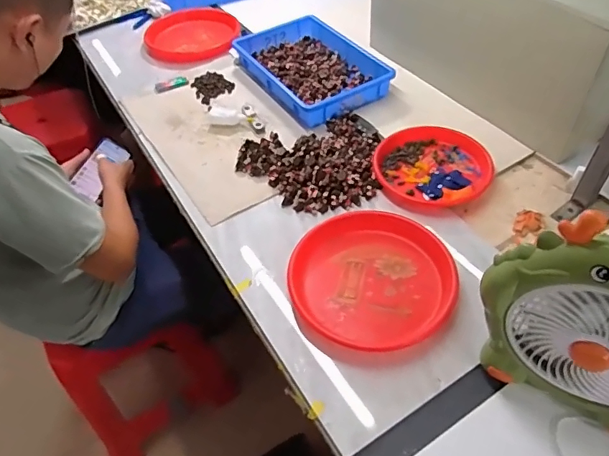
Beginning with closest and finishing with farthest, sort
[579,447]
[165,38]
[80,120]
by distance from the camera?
1. [579,447]
2. [165,38]
3. [80,120]

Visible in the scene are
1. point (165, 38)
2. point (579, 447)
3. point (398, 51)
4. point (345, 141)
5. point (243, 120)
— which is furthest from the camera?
point (165, 38)

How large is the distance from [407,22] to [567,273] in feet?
2.684

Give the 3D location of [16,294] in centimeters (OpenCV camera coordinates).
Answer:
(-48.0, 11.1, 80.0)

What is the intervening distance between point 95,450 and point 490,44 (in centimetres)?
141.7

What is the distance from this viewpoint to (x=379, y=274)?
73.6cm

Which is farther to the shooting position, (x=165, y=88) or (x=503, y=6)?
(x=165, y=88)

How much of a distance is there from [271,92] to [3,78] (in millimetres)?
532

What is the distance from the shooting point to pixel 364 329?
67.9cm

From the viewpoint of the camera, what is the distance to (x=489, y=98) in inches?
39.18

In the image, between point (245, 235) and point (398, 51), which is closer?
point (245, 235)

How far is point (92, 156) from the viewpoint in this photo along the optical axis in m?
1.136

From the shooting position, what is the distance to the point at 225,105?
109.5cm

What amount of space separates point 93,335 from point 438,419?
2.226 feet

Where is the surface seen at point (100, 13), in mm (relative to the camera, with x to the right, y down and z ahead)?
(-656, -692, 1533)

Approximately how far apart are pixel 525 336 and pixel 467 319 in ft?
0.353

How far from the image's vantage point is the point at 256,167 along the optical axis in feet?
3.020

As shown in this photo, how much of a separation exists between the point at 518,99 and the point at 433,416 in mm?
649

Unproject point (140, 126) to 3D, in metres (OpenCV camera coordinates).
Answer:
(-0.369, -0.228, 1.071)

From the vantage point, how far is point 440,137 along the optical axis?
3.055 feet

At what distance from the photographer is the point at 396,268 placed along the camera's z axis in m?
0.739

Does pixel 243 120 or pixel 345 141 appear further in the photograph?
pixel 243 120

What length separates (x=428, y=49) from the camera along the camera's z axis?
108.9 cm
